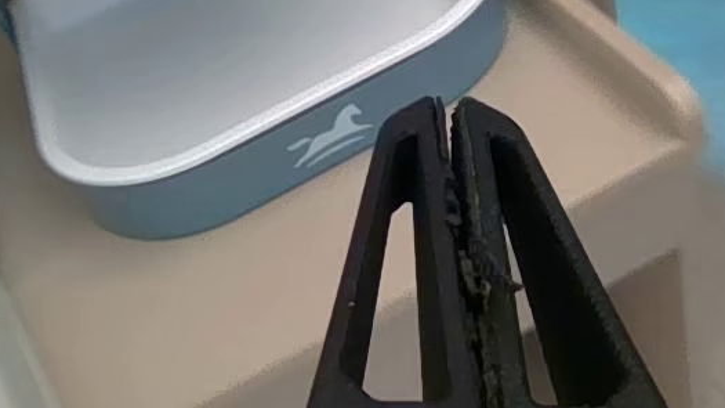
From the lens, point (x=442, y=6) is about 26 in away.
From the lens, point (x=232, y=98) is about 26 in away.
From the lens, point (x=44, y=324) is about 22 in away.
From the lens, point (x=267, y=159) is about 22 in away.
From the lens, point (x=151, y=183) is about 22 in away.
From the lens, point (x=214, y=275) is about 22 in away.
